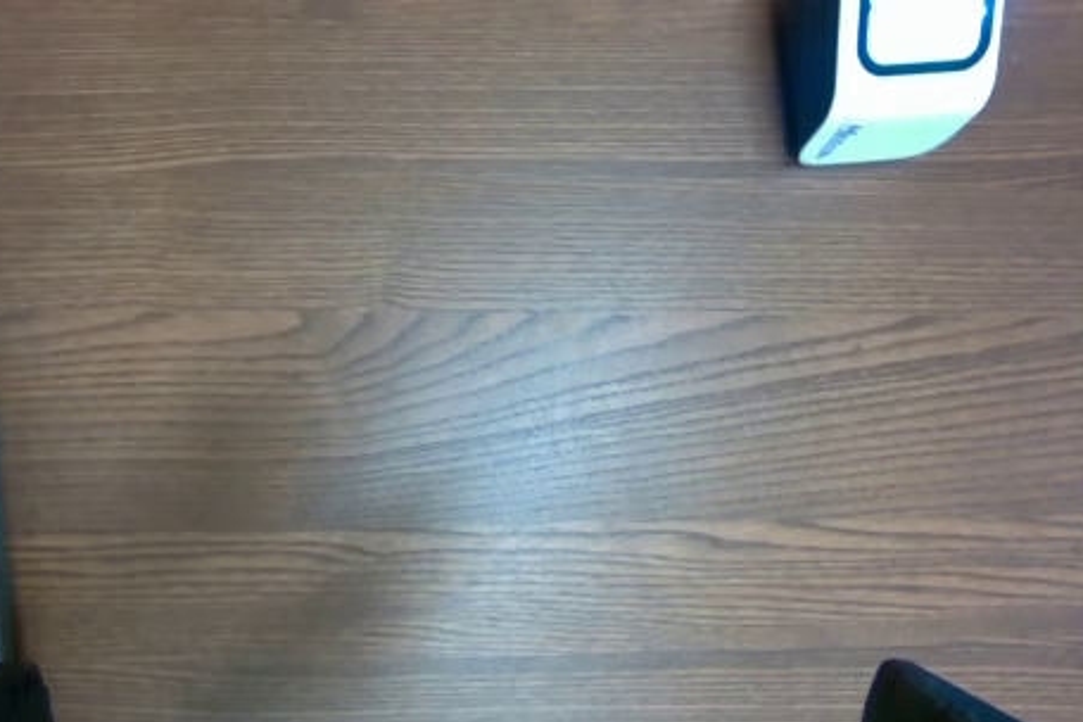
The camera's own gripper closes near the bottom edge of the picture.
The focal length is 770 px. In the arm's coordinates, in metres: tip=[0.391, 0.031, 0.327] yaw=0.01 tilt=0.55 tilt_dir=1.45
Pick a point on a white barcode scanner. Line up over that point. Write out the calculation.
White barcode scanner: at (891, 60)
Spot straight below the gripper: (395, 546)
Gap right in the image ≈ 0.253 m
Gap up in the image ≈ 0.252 m
Image right, in the arm's axes = (cos(yaw), sin(yaw)) = (cos(0.01), sin(0.01)) = (1.000, 0.010)
Image up, in the arm's axes = (-sin(yaw), cos(yaw)) = (-0.010, 1.000)
Move = gap right × image right + gap up × image up = 0.253 × (1.000, 0.010) + 0.252 × (-0.010, 1.000) = (0.250, 0.255) m
Goal = tip + move = (0.391, 0.031) + (0.250, 0.255) = (0.641, 0.286) m
Length of the move = √(0.250² + 0.255²) = 0.357 m
Lined up before the move (within 0.02 m)? 0.357 ≥ 0.02, so no
